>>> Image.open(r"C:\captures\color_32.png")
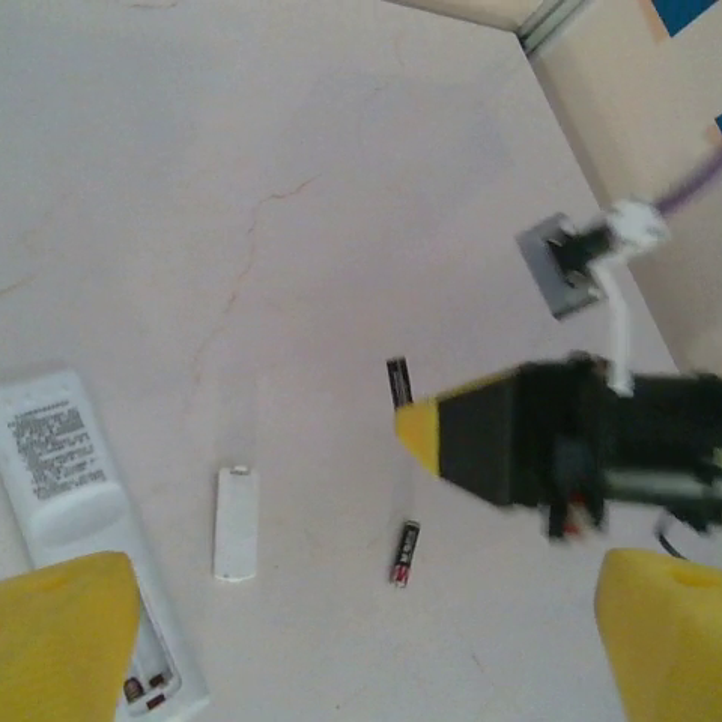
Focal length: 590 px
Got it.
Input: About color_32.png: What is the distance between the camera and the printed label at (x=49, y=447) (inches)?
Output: Estimated at 11.2 in.
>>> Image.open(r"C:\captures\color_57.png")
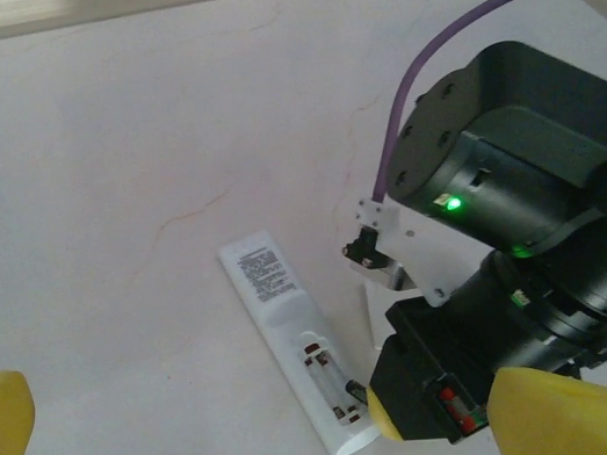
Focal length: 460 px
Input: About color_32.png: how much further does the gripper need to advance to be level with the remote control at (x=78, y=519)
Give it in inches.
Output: Roughly 5.8 in.
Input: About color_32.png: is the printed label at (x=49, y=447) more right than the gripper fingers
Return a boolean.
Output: false
